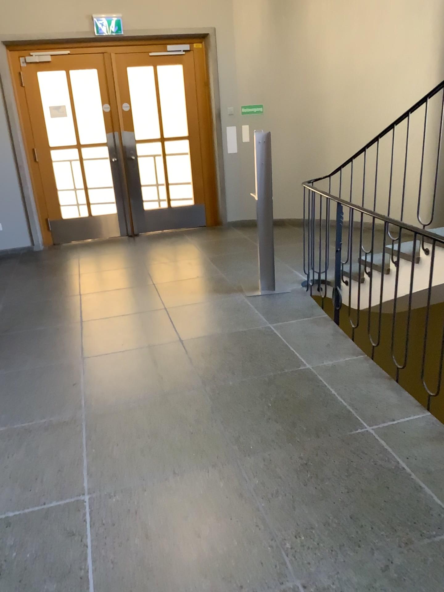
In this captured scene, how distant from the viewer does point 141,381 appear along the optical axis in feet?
9.99

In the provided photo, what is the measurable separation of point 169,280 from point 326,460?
2.88 meters

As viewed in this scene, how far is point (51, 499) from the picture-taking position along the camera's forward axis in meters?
2.15

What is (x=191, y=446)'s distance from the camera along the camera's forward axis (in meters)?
2.43

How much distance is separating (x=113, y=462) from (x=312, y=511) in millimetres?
945

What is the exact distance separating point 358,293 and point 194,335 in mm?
1199

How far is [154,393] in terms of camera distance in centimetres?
291

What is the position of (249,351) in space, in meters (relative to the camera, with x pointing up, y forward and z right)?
(-0.42, 3.34, 0.19)

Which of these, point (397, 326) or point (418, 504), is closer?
point (418, 504)

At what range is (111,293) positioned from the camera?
15.0 feet

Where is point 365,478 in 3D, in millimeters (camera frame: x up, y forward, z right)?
(-820, 2148, 626)

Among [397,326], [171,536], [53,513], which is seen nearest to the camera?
[171,536]

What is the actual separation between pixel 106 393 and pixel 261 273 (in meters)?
1.89

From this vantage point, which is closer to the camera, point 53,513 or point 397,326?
point 53,513

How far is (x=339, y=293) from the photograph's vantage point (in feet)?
11.7

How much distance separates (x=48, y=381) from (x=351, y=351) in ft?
6.36

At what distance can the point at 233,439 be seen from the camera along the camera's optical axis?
2.46 metres

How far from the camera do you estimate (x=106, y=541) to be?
1.91m

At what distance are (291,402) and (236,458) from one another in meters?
0.54

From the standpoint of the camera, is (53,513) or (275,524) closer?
(275,524)

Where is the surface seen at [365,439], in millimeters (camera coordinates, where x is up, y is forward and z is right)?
(-724, 2393, 697)

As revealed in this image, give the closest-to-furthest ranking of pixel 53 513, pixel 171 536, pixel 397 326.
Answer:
pixel 171 536 → pixel 53 513 → pixel 397 326

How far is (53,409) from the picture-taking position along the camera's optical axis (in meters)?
2.80
